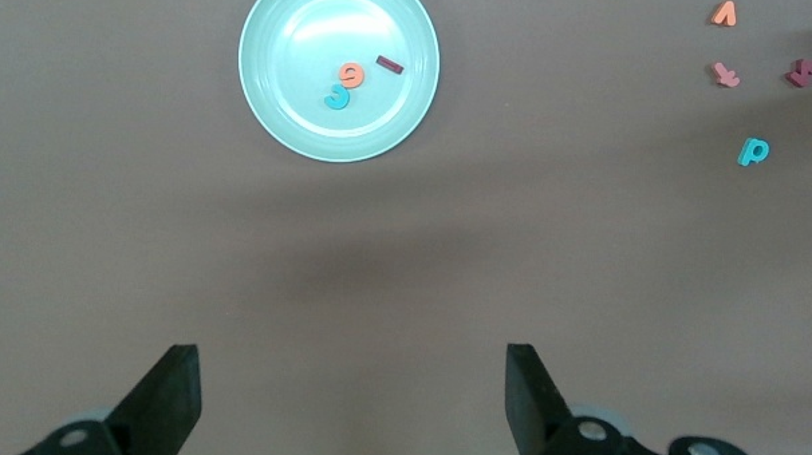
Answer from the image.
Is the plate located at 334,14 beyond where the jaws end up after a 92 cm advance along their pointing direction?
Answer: no
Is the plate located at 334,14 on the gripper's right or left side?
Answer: Going by the photo, left.
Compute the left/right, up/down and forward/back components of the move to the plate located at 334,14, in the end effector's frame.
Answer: The gripper should go 4.3 cm to the left, 17.6 cm up and 37.2 cm forward.
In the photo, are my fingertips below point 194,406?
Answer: No.
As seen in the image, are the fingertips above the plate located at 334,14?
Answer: No.
